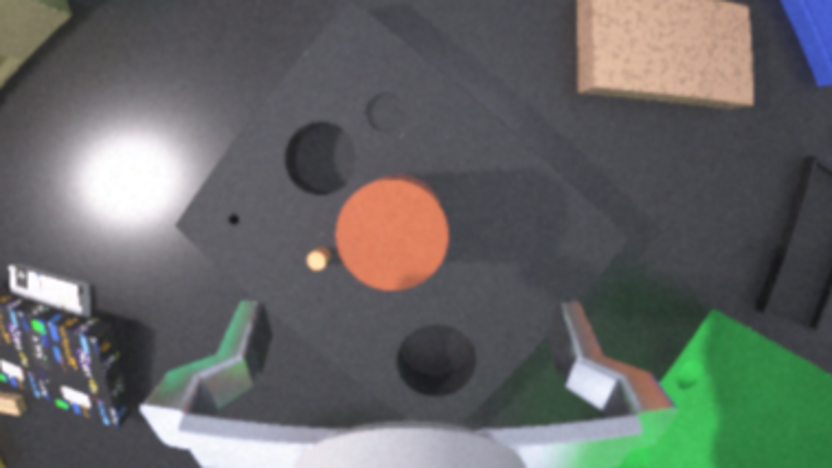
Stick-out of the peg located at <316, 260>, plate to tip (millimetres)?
14
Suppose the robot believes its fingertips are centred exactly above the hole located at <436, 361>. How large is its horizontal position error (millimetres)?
59
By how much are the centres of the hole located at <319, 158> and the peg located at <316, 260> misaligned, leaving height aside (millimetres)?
51
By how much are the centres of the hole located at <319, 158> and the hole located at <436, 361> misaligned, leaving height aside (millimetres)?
127
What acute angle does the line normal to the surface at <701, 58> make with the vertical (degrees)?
0
